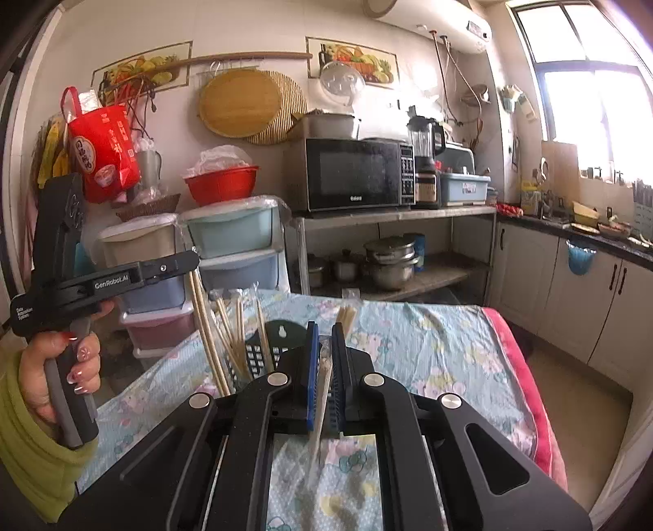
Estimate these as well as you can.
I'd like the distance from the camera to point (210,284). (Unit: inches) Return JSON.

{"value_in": 32.6}

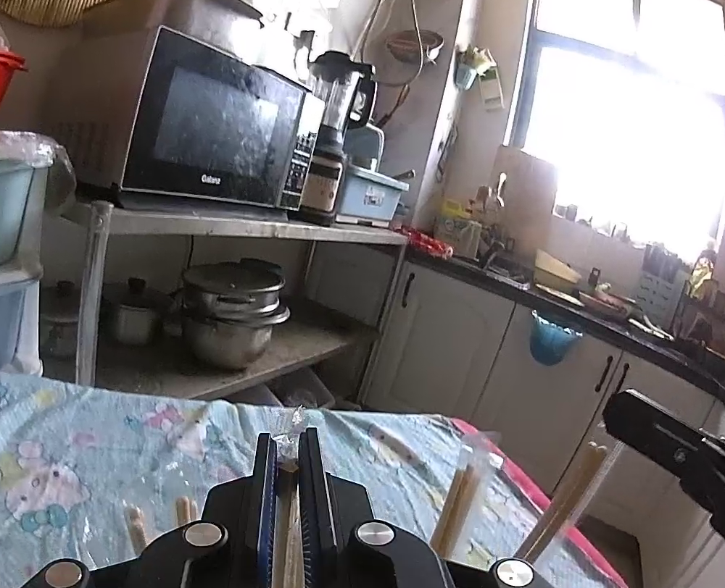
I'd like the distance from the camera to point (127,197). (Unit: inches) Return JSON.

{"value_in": 22.7}

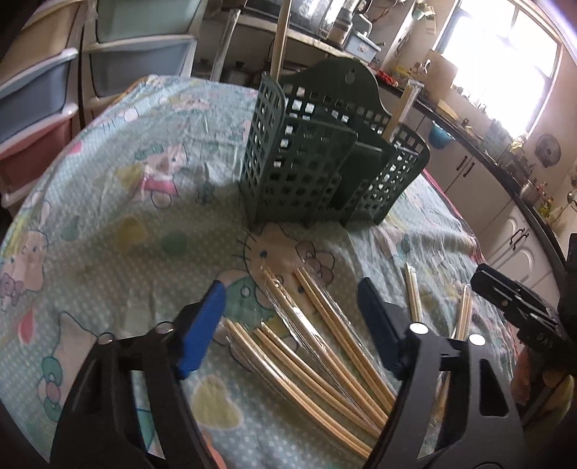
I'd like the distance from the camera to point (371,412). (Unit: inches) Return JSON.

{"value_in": 4.5}

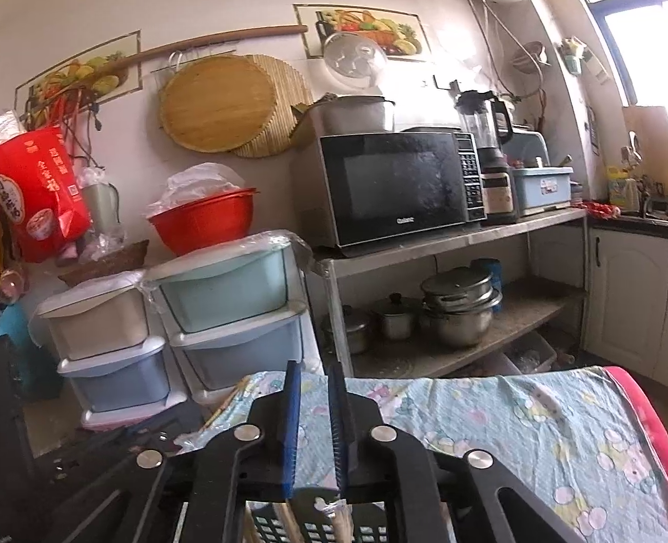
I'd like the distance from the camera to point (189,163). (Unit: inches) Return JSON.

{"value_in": 34.9}

